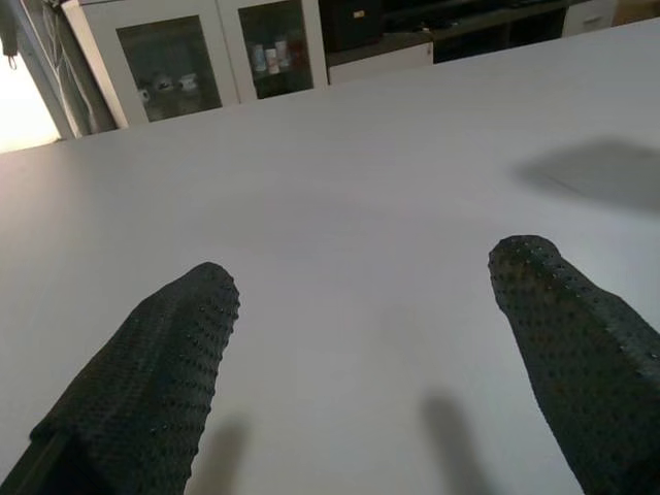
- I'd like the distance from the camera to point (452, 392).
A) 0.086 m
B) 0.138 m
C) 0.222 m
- B
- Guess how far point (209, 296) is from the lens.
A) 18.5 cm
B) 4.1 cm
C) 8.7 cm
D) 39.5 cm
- C
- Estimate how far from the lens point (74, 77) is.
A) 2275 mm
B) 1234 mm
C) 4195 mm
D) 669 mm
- B
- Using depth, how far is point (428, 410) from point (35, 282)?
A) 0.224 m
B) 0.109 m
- A
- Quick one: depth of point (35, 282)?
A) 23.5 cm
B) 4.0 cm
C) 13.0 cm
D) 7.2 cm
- A
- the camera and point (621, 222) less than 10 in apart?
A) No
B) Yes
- B
